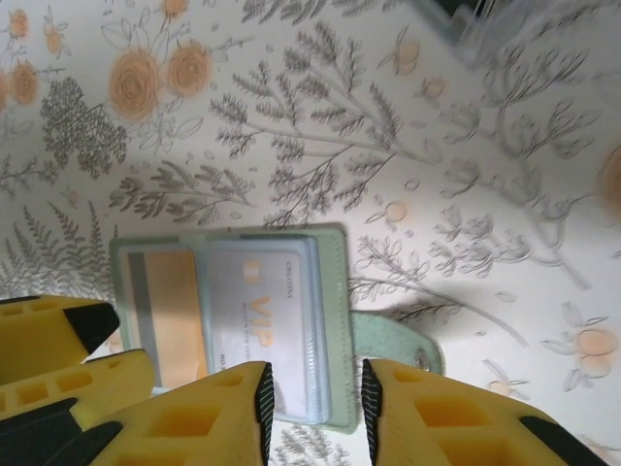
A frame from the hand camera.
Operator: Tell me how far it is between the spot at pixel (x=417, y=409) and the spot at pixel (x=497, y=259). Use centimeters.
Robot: Approximately 10.9 cm.
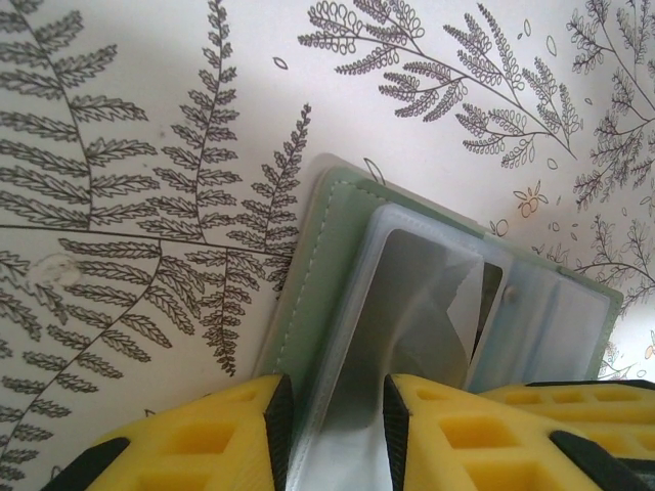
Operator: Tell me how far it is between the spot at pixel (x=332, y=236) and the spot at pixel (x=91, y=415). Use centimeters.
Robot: Approximately 6.0 cm.
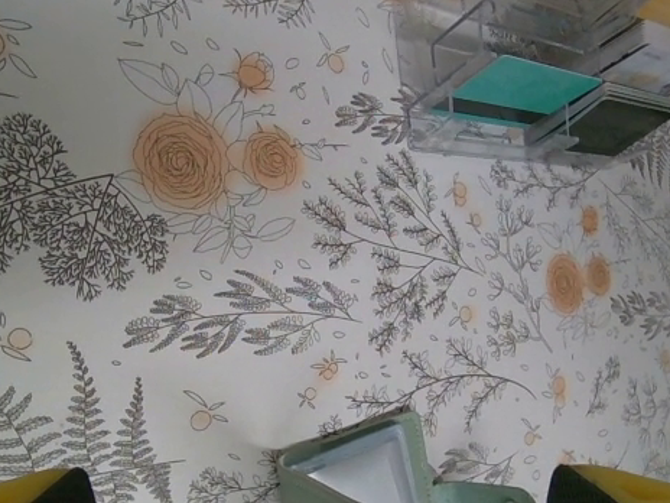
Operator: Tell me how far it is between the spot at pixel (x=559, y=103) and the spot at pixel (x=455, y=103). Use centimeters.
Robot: Approximately 6.7 cm.
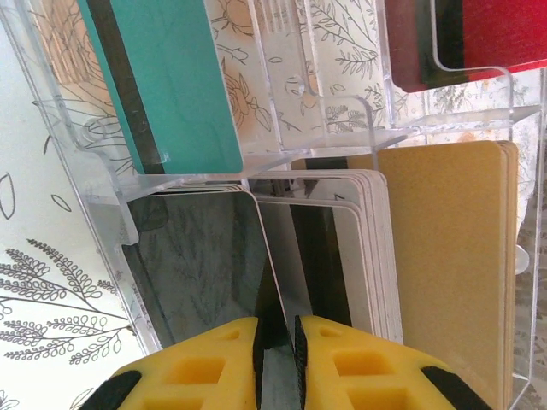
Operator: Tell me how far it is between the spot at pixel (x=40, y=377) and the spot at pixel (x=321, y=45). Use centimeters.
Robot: Approximately 18.0 cm.
